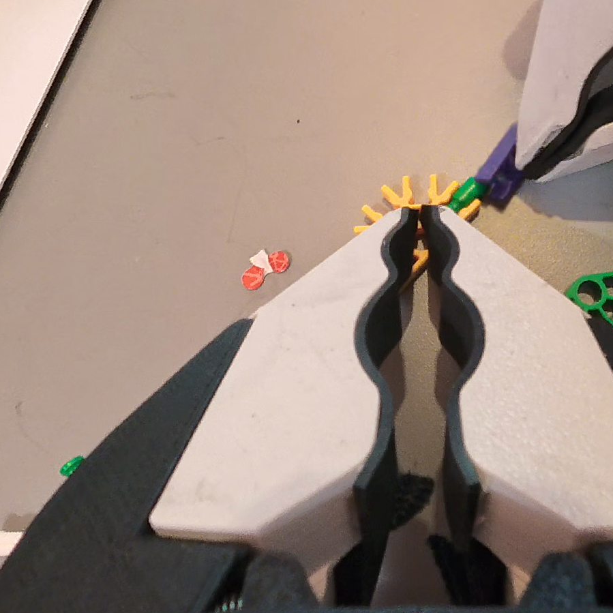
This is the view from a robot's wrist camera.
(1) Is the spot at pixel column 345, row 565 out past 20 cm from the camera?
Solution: no
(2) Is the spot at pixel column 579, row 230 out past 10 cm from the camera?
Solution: yes
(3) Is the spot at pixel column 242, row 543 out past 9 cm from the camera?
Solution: no
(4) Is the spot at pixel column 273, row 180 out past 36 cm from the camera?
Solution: no
